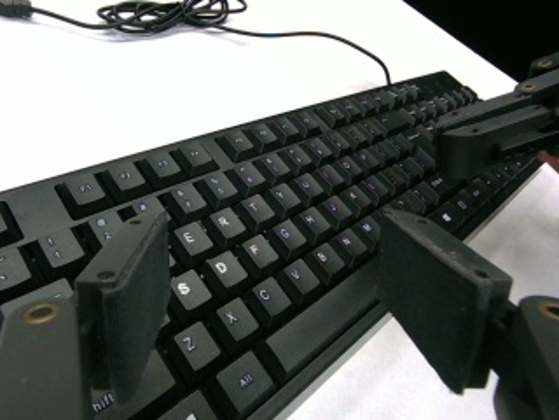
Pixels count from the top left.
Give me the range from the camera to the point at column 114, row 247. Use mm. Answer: 78 mm
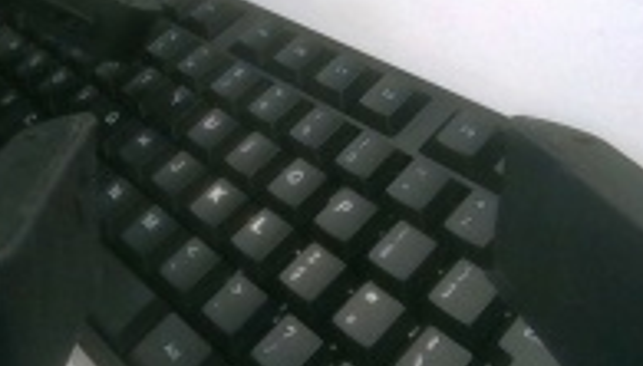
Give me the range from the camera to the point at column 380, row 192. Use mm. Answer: 205 mm
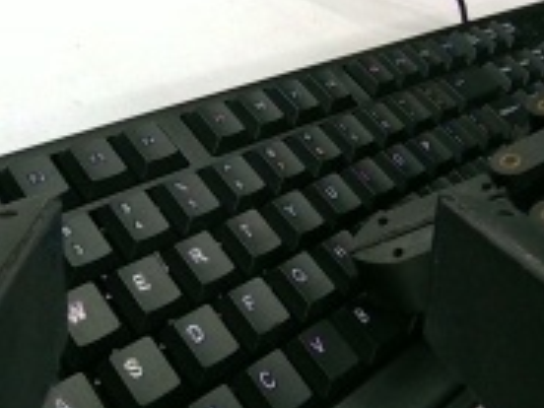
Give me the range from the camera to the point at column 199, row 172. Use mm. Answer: 196 mm
